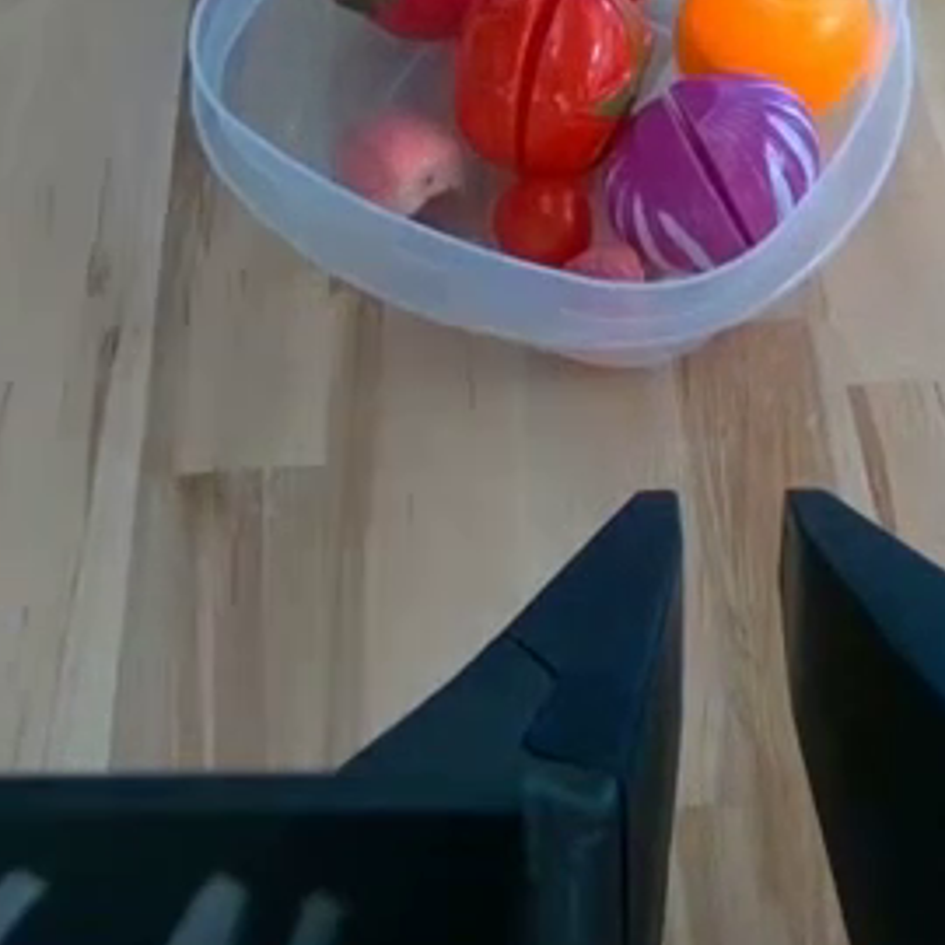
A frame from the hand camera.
- To pan the camera from the produce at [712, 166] toward the tupperware, which way should it turn, left or right?
- Left.
- Between saying the produce is on the photo's right and saying it is on the photo's left, which is the mistake, the first or the second?
- The second.
